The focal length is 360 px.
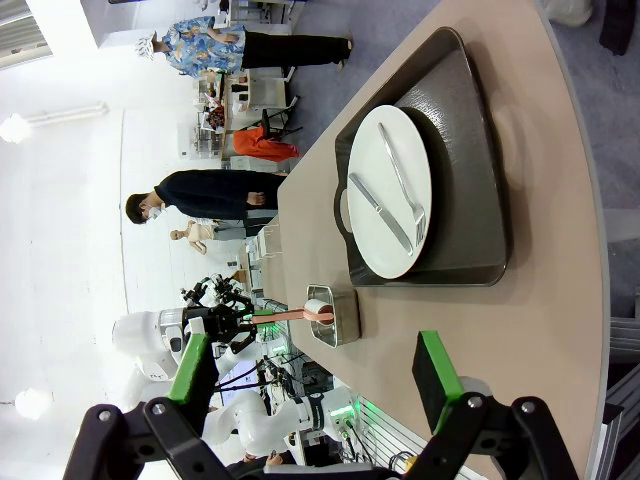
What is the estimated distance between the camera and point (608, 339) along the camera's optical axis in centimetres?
22.9

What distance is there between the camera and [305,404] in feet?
3.640

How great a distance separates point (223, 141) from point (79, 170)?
192.7 cm

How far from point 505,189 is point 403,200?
0.598 feet

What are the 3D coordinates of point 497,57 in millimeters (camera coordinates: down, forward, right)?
(-197, 311, 184)

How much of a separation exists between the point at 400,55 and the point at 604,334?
457 mm

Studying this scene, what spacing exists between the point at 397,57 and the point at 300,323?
89.0 cm

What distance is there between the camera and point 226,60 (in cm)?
227.5

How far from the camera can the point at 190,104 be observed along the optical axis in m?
4.400

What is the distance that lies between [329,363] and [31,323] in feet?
14.419

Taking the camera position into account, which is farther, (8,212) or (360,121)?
(8,212)

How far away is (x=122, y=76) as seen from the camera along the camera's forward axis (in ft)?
12.100

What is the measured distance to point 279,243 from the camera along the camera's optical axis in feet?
7.411

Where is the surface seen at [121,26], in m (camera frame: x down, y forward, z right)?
(-2.763, 3.454, -2.514)

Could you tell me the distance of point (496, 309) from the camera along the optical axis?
1.173 feet

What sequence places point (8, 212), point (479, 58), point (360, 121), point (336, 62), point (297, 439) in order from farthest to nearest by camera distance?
point (8, 212) > point (336, 62) > point (297, 439) > point (360, 121) > point (479, 58)

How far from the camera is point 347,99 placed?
8.968 feet

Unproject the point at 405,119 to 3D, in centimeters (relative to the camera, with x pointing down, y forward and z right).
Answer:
(-17.0, 45.7, 11.3)

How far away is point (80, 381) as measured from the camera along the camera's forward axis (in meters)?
3.545

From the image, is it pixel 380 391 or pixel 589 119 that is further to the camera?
pixel 589 119

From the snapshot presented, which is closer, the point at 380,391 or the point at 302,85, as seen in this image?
the point at 380,391

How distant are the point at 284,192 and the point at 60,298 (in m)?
3.902

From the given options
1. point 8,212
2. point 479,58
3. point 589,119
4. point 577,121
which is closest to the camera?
point 577,121
